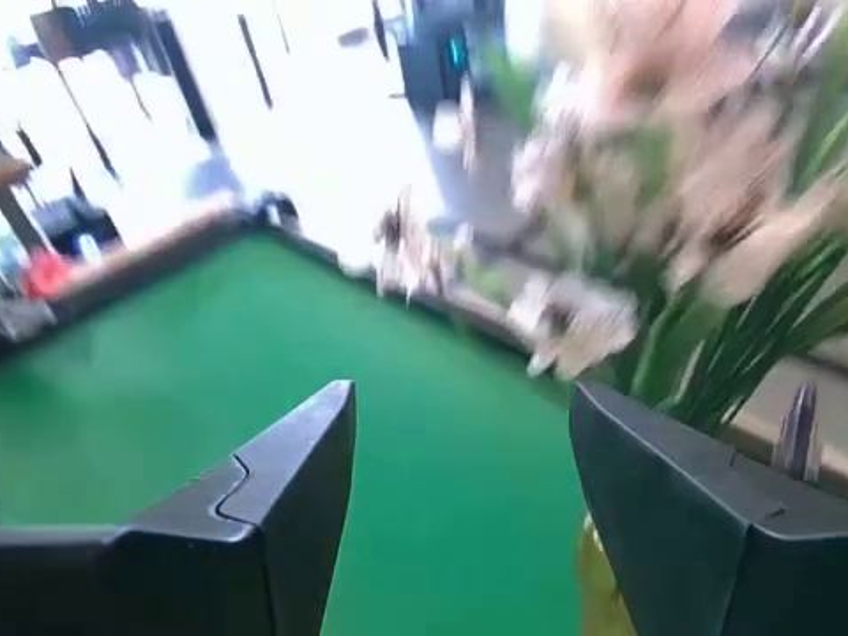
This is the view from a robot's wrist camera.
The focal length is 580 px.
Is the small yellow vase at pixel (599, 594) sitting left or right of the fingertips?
Right.

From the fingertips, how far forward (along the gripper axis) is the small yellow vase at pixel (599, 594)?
Close to 11.6 cm.

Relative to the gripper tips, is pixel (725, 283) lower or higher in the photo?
Pixel (725, 283) is higher in the photo.

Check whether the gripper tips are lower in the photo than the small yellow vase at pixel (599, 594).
No.

